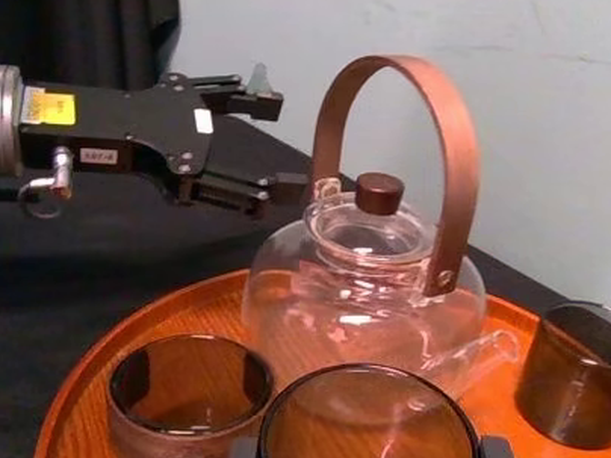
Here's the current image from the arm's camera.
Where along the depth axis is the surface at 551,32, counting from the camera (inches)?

Looks like 19 inches.

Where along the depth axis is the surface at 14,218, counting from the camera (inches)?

Looks like 21 inches.

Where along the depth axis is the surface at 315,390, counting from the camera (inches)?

Looks like 7 inches.

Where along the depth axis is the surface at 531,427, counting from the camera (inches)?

Looks like 13 inches.

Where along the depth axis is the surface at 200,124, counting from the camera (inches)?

Looks like 14 inches.

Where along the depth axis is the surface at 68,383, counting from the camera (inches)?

Looks like 13 inches.

